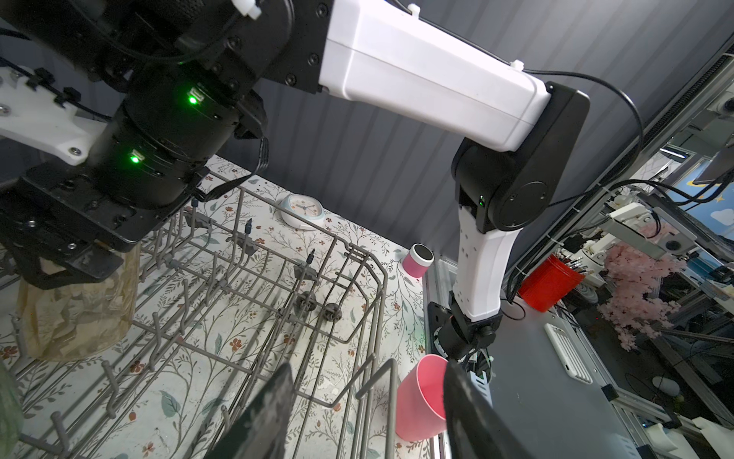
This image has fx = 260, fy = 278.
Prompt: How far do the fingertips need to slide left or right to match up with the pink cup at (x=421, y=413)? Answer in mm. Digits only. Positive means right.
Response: +71

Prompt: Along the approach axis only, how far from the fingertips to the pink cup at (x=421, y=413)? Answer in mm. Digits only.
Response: 130

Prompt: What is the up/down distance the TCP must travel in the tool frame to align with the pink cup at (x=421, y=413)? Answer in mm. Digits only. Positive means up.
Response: -250

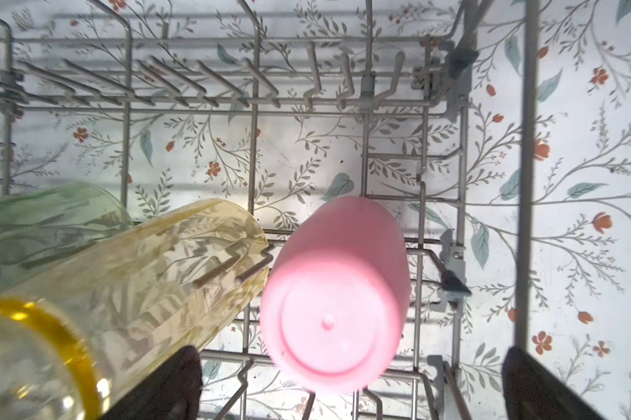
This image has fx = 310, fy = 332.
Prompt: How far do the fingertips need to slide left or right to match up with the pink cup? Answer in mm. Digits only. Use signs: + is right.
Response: -5

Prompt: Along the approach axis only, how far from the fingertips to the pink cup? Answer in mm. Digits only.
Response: 29

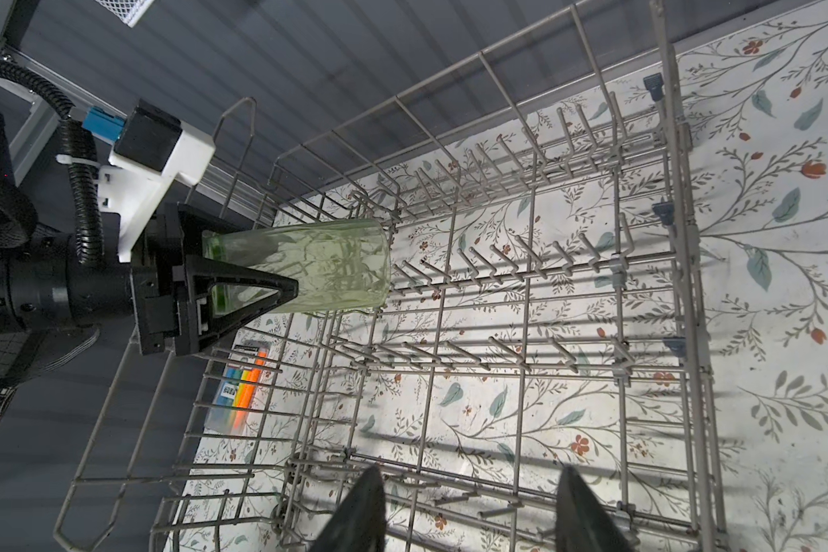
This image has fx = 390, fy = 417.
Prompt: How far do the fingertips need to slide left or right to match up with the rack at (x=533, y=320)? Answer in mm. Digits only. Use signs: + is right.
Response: +72

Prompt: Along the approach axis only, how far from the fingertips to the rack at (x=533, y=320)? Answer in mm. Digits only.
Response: 282

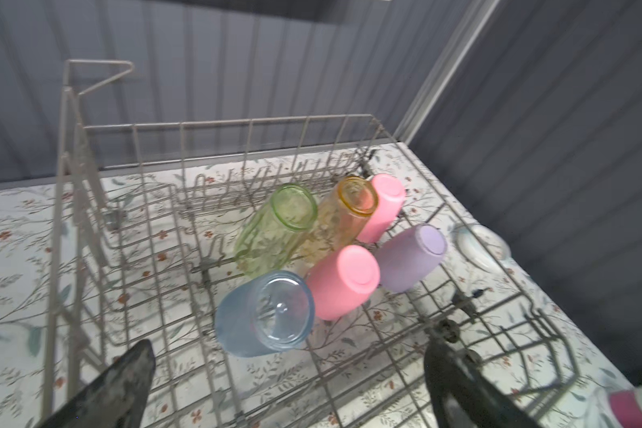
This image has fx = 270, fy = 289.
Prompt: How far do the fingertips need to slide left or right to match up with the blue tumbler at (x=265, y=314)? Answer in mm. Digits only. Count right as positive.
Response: -18

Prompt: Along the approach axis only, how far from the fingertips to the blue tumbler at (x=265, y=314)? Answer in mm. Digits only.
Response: 112

